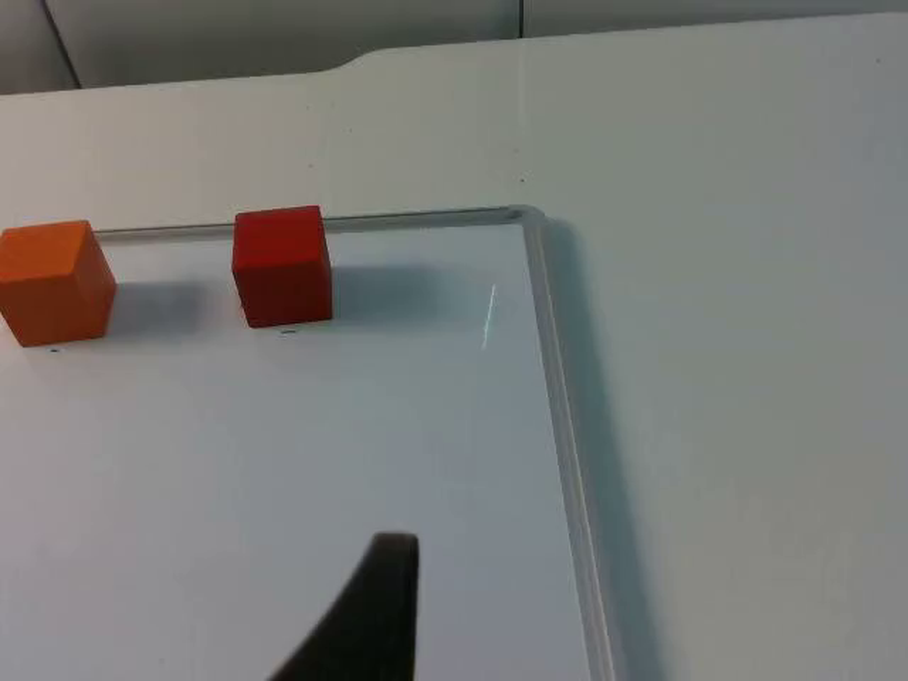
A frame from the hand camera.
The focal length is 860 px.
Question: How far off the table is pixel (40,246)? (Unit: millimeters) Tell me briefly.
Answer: Its height is 54 mm.

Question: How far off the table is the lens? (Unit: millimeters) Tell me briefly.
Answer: The camera is at 369 mm.

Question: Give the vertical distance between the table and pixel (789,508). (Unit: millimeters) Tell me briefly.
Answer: Its height is 0 mm.

